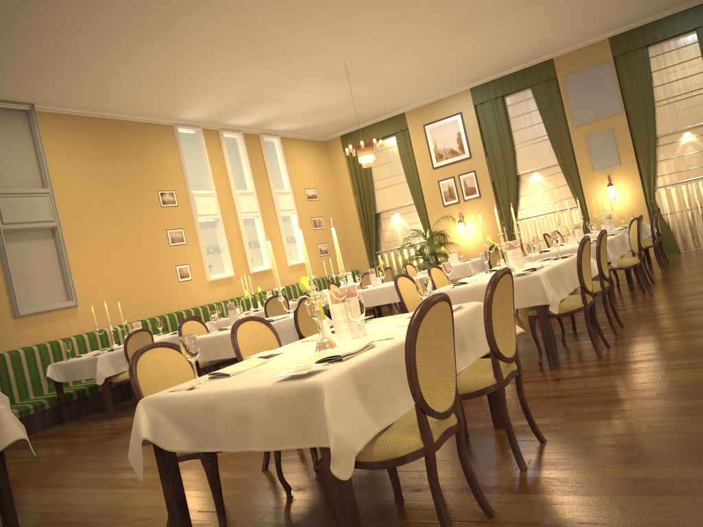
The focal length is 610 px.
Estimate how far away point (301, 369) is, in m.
2.339
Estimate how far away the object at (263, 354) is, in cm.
321.0
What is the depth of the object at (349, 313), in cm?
318.3
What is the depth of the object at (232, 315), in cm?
646.7
